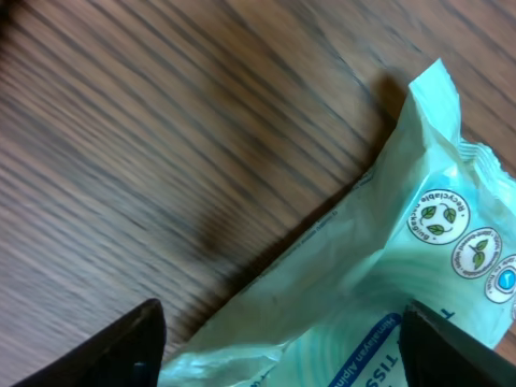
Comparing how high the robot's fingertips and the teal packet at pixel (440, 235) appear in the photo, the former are lower.
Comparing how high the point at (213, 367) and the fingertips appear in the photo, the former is lower.
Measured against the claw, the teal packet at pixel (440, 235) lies right.
